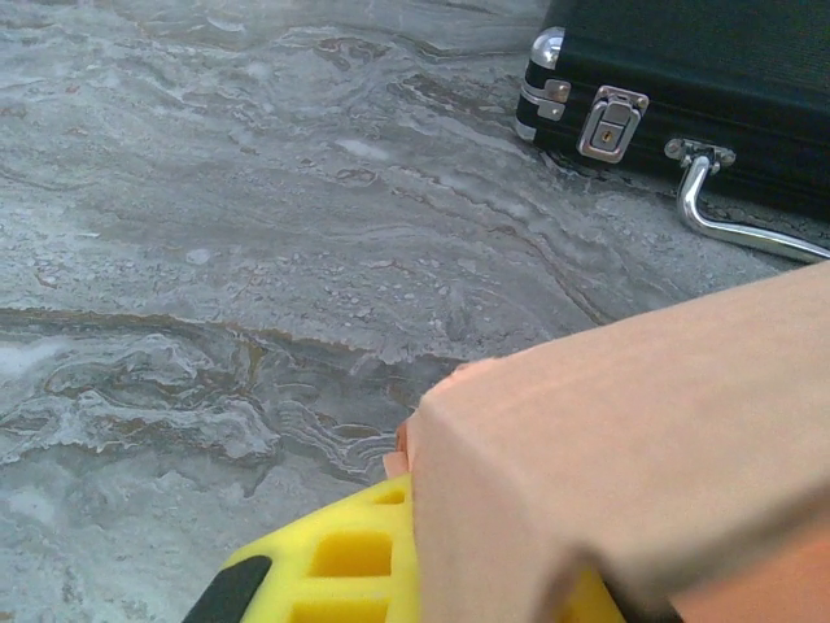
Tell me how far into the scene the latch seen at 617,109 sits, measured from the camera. 10.3 inches.
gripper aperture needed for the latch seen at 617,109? 1.0 inches.
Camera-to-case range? 10.0 inches.
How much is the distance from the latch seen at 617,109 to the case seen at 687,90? 1.3 inches.
